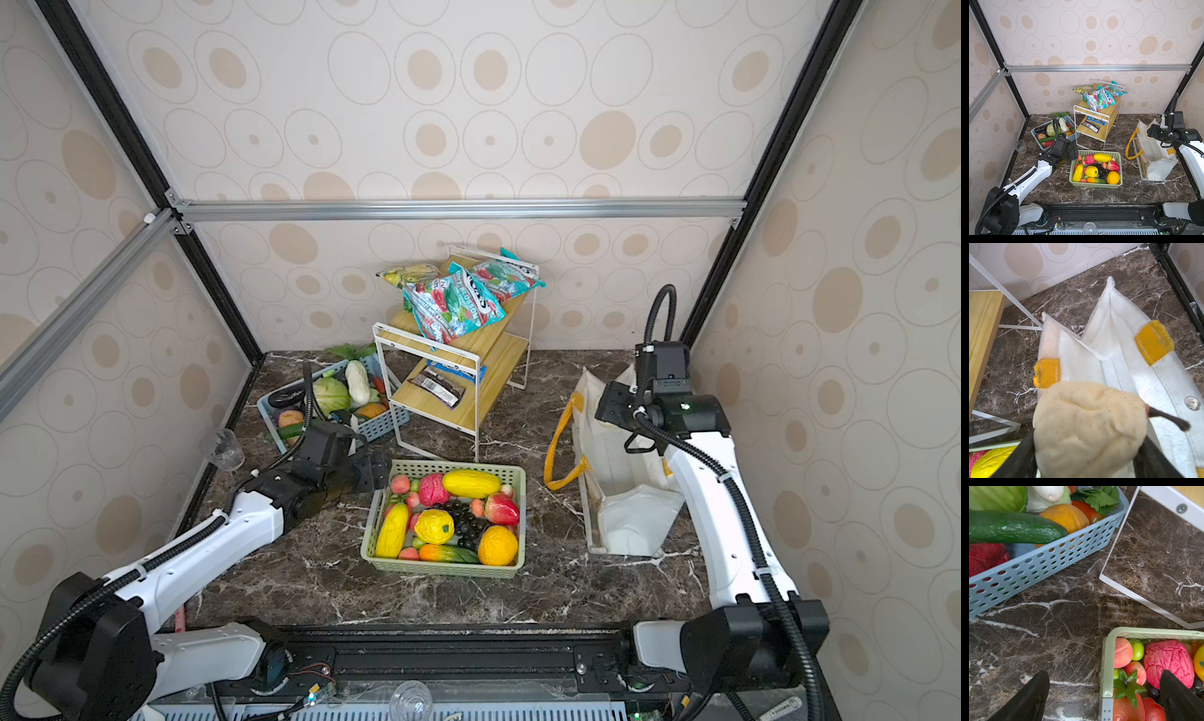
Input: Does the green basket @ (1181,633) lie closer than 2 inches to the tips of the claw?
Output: no
